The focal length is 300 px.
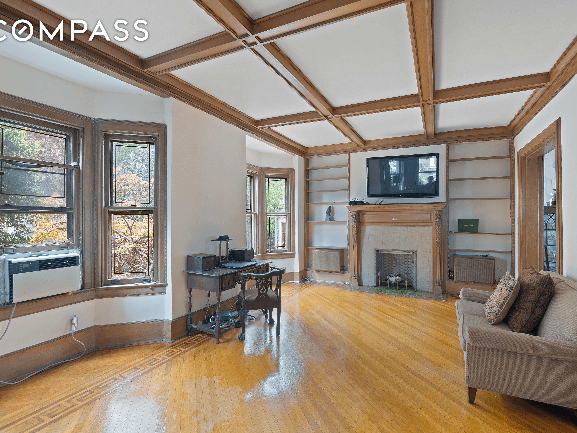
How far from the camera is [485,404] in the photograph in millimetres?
2258

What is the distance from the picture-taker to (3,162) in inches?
106

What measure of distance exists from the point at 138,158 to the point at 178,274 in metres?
1.42

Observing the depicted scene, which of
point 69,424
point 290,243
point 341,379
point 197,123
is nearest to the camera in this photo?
point 69,424

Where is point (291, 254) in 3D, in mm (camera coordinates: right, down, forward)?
(65, 832, 6648)

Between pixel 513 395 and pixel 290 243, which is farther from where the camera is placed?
pixel 290 243

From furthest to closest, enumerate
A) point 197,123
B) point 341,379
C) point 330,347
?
point 197,123 → point 330,347 → point 341,379

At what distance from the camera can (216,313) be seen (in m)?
3.97

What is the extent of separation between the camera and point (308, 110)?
4.50 m

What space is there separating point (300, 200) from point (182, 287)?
364 cm

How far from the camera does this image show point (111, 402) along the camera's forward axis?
231 cm

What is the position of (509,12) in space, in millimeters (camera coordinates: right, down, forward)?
(1622, -1500, 2220)

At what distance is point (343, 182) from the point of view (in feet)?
21.9

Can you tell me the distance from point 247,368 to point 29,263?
7.07 ft

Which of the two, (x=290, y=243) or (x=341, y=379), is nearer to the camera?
(x=341, y=379)

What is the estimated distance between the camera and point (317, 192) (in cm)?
691

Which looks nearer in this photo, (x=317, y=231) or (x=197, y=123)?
(x=197, y=123)

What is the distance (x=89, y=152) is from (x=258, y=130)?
2576 millimetres

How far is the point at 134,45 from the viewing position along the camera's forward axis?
273 cm

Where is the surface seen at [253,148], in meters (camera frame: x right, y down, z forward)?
(-0.71, -1.36, 6.15)

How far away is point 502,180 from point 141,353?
6092 millimetres

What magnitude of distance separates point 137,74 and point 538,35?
12.0 feet

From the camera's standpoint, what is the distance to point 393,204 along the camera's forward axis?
5.99 metres
